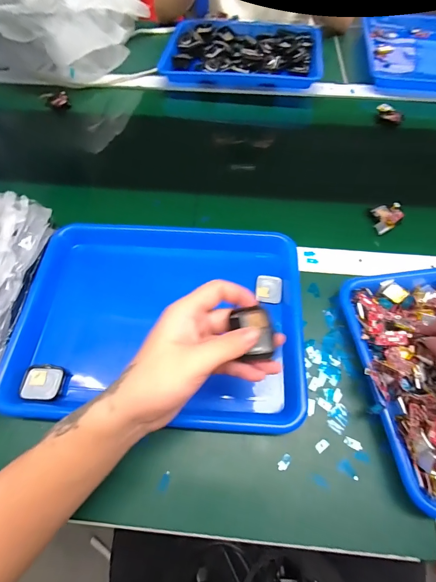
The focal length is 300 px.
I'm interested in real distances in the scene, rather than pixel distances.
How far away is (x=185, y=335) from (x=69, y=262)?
27.0 cm

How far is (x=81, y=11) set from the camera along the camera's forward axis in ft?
1.896

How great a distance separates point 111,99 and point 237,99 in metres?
0.295

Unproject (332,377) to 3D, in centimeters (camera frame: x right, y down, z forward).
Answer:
(13.4, 10.1, 35.0)

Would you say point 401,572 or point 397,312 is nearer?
point 397,312

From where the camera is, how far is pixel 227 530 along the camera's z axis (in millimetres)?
289

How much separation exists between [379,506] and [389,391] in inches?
4.30

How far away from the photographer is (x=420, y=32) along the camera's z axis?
0.712 meters

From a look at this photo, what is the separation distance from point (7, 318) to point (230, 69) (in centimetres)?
60.2

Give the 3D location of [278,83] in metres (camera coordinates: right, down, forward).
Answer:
(0.123, -0.421, 0.608)

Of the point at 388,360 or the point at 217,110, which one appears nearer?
the point at 388,360

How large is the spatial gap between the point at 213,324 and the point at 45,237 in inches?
11.46

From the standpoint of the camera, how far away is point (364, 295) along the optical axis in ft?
1.197

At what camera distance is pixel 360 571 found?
411mm

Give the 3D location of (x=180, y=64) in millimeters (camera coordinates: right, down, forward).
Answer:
(-78, -472, 627)

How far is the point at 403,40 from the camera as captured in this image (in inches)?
27.74

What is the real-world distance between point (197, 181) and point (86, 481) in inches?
36.70

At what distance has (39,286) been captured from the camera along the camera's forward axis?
0.378 metres

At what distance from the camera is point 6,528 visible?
0.224 metres

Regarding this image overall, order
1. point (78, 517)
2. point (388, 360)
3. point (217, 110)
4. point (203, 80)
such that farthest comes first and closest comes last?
point (217, 110) → point (203, 80) → point (388, 360) → point (78, 517)

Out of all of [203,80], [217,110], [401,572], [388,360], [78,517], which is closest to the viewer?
[78,517]

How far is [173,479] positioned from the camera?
0.307 meters

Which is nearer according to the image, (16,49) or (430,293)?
(430,293)
